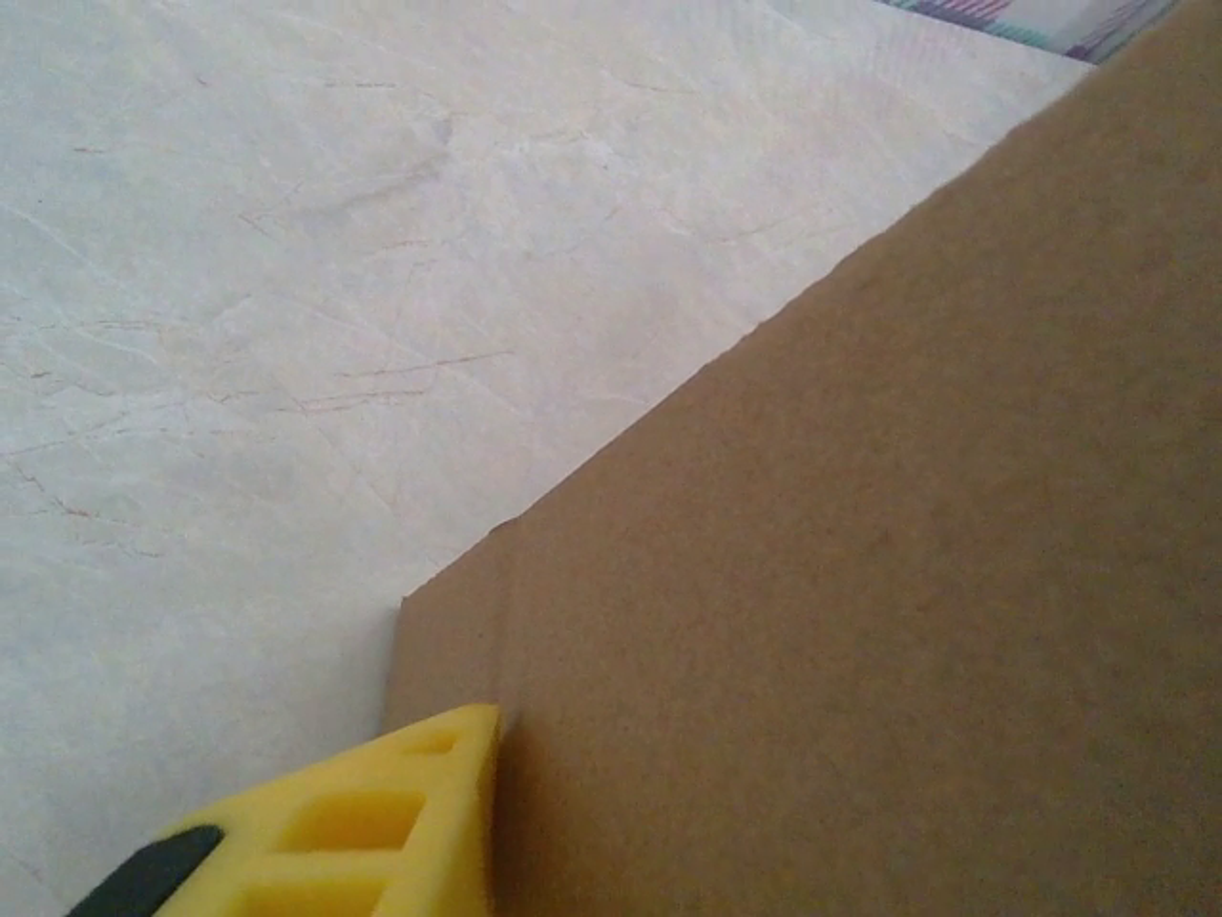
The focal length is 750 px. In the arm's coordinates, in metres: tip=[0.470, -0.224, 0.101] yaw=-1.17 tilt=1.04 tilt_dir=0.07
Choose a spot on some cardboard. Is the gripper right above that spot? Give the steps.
Cardboard: pixel (860, 639)
Spot straight below the gripper: (423, 794)
Offset right in the picture ~ -0.008 m (measured parallel to the ground, though from here the point appears right of the landing spot)
Offset up in the picture ~ 0.000 m
Picture right, in the arm's axes = (cos(yaw), sin(yaw)) = (cos(-1.17), sin(-1.17)) = (0.390, -0.921)
Picture up, in the arm's axes = (-sin(yaw), cos(yaw)) = (0.921, 0.390)
Move = offset right * picture right + offset up * picture up = -0.008 * (0.390, -0.921) + 0.000 * (0.921, 0.390) = (-0.003, 0.007) m
New position = tip + move = (0.470, -0.224) + (-0.003, 0.007) = (0.467, -0.217) m
Distance to move = sqrt((-0.003)**2 + 0.007**2) = 0.008 m
Lined up (within 0.02 m)? 0.008 < 0.02, so yes
